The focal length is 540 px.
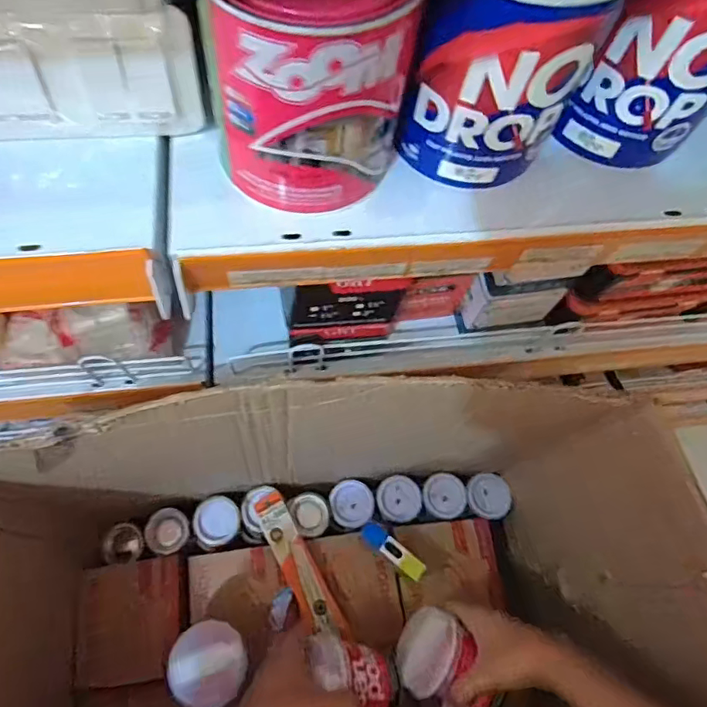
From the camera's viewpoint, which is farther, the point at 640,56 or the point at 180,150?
the point at 180,150

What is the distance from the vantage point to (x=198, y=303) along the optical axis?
519 millimetres

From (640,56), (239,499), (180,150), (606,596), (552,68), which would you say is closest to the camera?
(552,68)

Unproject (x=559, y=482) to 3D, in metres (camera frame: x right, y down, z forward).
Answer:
(0.236, 0.146, 0.651)

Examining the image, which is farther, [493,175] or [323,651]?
[323,651]

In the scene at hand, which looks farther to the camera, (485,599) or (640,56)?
(485,599)

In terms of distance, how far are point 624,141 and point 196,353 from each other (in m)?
0.388

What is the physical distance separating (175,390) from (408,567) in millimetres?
318

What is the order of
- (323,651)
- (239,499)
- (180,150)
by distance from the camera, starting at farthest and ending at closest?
(239,499), (323,651), (180,150)

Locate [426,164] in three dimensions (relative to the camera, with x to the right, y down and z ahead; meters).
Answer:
(0.045, -0.118, 0.332)

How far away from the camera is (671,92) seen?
0.989 ft

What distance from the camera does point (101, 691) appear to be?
597 mm

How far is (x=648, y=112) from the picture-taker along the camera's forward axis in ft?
1.037

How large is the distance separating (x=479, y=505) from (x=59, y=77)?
649 millimetres

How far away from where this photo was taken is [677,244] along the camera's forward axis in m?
0.366

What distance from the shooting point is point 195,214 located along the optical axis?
0.314 metres

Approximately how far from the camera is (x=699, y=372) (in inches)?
30.57

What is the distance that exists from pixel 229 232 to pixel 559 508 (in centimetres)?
52.7

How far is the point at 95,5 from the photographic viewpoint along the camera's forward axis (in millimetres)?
253

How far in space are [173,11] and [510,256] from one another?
24.1 cm

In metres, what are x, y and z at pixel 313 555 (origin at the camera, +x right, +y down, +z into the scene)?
(-0.050, 0.243, 0.671)

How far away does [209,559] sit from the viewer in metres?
0.656

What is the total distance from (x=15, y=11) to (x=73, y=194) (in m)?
0.123
